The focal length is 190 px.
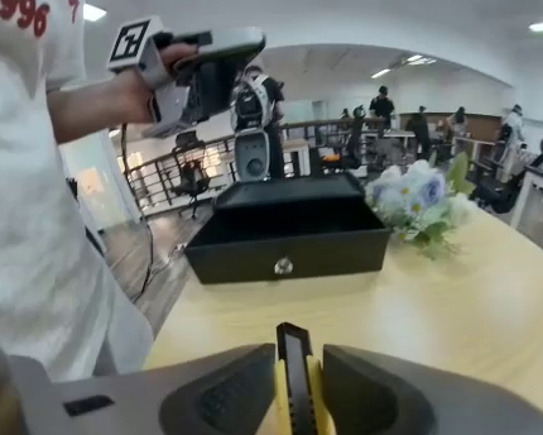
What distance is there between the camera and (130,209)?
137.25 inches

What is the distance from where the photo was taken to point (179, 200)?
11.857 feet

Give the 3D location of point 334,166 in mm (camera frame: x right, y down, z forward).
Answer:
(819, -704, 2469)

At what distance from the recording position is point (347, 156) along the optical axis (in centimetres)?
238.8

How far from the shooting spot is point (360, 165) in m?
2.388

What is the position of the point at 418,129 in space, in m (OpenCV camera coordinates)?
(2.225, -1.482, 2.408)

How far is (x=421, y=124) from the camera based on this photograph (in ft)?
7.632

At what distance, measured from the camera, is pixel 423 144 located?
243.4 cm

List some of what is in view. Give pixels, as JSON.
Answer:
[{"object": "yellow-black utility knife", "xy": [296, 425]}]

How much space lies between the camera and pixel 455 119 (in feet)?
10.550

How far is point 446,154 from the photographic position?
2.381m
